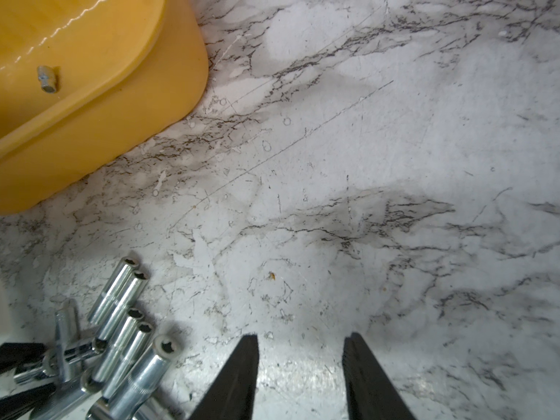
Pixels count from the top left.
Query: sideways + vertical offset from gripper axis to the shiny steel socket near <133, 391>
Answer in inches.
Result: left by 4.3 inches / down by 3.0 inches
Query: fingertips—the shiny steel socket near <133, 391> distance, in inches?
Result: 5.3 inches
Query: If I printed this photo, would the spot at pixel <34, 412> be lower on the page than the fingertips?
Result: yes
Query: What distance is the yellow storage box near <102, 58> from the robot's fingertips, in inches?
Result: 10.7 inches
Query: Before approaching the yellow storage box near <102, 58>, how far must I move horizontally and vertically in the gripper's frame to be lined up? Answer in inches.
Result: left by 6.9 inches / up by 4.1 inches
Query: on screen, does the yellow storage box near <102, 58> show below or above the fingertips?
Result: above
